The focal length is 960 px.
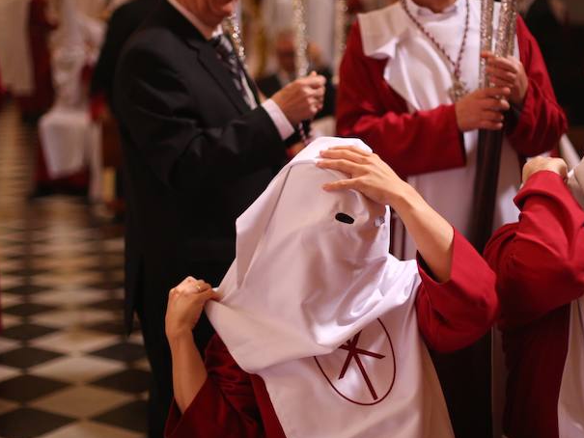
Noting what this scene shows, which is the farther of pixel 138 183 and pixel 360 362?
pixel 138 183

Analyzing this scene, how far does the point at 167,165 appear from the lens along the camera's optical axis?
2577mm

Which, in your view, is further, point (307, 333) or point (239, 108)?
point (239, 108)

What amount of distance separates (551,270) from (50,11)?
44.9ft

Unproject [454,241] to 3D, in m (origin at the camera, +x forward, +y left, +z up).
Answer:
(1.74, -0.30, -0.04)

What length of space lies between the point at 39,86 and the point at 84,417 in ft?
31.1

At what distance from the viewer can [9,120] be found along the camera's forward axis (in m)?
17.7

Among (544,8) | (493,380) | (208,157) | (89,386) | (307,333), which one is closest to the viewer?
(307,333)

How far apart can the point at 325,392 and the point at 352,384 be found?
0.17 ft

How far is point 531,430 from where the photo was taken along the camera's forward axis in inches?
75.8

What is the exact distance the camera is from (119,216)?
26.9 feet

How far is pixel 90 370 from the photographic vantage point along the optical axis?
4.49 metres

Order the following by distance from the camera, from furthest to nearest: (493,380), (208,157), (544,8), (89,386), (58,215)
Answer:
(58,215) > (544,8) > (89,386) > (208,157) > (493,380)

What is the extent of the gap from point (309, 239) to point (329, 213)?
59 millimetres

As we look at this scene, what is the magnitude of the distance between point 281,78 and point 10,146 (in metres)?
8.69

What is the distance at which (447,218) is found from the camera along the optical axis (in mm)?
2639

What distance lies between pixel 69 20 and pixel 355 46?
7.38m

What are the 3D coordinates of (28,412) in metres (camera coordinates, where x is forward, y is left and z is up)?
(3.98, 1.07, -0.79)

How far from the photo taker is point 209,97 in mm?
2705

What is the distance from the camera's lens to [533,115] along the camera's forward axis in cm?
249

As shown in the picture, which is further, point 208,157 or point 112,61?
point 112,61

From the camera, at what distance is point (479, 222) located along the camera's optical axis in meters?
2.55

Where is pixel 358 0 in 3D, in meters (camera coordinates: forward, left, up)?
(7.46, -0.52, 1.70)
